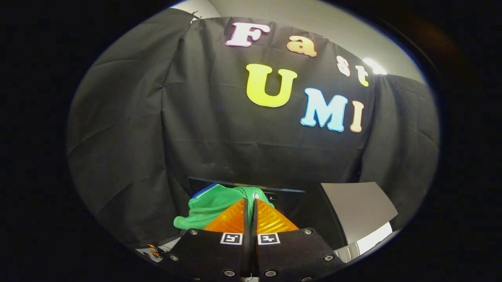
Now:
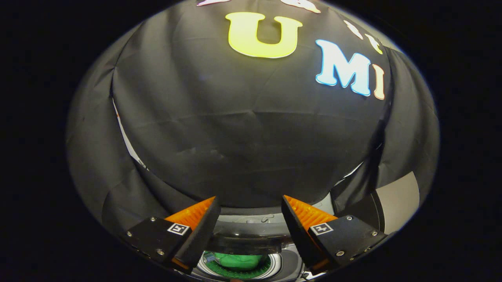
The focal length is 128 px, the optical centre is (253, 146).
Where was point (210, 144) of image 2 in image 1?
[225, 162]
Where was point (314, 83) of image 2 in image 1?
[299, 124]
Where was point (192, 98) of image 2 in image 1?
[219, 129]
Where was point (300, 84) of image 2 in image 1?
[289, 125]
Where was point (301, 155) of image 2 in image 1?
[287, 175]
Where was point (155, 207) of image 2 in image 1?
[169, 204]
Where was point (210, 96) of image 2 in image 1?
[231, 130]
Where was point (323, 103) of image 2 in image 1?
[305, 138]
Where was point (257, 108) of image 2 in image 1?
[259, 141]
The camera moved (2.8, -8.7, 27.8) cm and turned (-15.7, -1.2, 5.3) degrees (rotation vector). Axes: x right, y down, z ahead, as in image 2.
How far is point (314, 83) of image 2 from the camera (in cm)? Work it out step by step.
Match in image 1: (299, 124)
Lens distortion: too large to triangulate
Depth by eye ≈ 46.4 cm
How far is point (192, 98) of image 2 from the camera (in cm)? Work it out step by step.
Match in image 1: (219, 129)
Lens distortion: too large to triangulate
Depth by eye ≈ 42.1 cm
